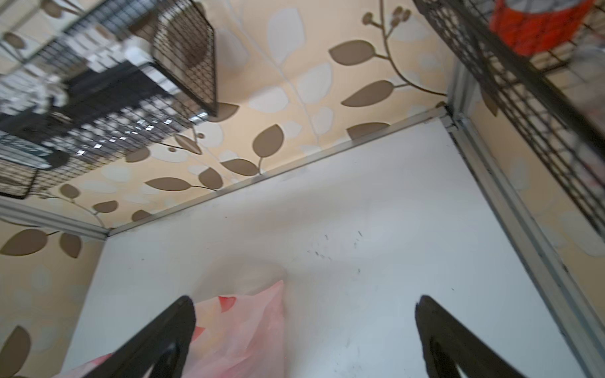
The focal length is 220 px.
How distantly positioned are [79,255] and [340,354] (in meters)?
0.923

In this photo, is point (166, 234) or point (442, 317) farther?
point (166, 234)

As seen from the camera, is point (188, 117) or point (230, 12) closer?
point (188, 117)

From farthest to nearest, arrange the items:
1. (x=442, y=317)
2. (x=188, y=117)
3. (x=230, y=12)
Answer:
(x=230, y=12) > (x=188, y=117) > (x=442, y=317)

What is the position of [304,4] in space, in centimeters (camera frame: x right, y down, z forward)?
(0.3, -25.5, 32.0)

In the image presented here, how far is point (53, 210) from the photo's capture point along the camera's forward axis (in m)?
0.707

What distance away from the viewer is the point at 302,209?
53.0 centimetres

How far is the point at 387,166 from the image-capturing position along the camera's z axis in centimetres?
48.7

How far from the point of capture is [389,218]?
443 millimetres

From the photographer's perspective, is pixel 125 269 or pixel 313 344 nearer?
pixel 313 344

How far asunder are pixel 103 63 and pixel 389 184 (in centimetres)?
46.4

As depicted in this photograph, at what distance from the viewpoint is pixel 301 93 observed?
0.443 metres

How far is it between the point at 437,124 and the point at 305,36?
33.0cm

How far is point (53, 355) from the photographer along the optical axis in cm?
67.8

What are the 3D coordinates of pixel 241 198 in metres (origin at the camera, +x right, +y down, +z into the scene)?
(-0.170, 0.024, 0.627)

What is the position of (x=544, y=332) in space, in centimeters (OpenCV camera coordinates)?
(32.4, 18.1, 30.4)

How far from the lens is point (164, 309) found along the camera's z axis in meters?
0.579

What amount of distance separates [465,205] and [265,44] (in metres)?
0.434

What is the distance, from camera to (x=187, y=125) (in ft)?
0.884

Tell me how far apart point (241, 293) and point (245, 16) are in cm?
49.7

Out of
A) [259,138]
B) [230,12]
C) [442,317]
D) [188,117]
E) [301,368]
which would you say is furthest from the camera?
[259,138]

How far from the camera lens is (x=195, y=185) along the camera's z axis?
66.6 centimetres

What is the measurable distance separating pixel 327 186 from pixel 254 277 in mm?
257
